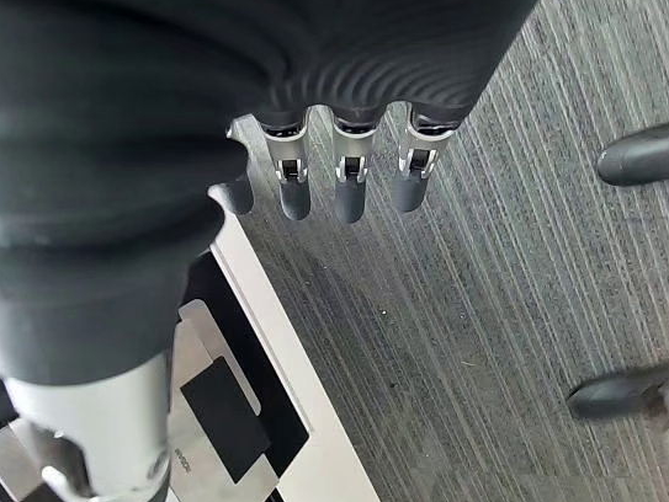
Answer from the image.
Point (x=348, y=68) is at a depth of 74 millimeters.
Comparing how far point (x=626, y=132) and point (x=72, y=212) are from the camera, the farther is point (x=626, y=132).
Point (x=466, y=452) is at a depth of 886 millimeters.
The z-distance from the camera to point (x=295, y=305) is 956 millimeters.
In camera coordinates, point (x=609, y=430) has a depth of 696 millimeters.
